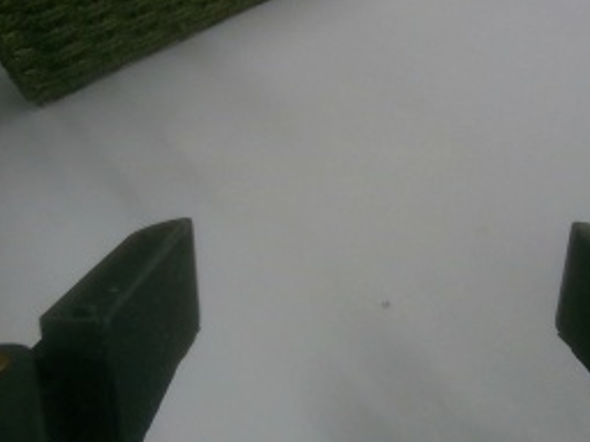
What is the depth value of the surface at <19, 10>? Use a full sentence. The estimated depth of the surface at <19, 10> from the camera is 31.1 centimeters.
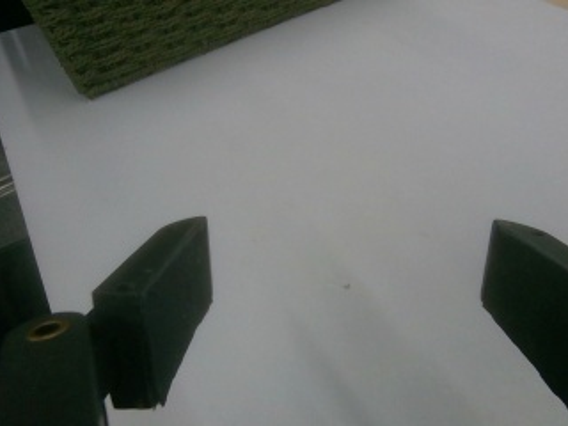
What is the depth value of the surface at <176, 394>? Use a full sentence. The estimated depth of the surface at <176, 394> from the camera is 18.3 centimeters.
